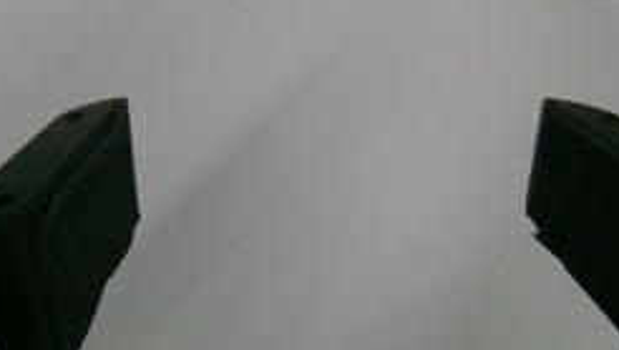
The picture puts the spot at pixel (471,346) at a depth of 0.210 m.
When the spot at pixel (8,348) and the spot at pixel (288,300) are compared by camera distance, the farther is the spot at pixel (288,300).
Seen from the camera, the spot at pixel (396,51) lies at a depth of 0.232 m.
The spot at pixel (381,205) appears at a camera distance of 0.212 m.
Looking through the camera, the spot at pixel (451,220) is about 0.220 m away.
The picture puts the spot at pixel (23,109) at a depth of 0.183 m.
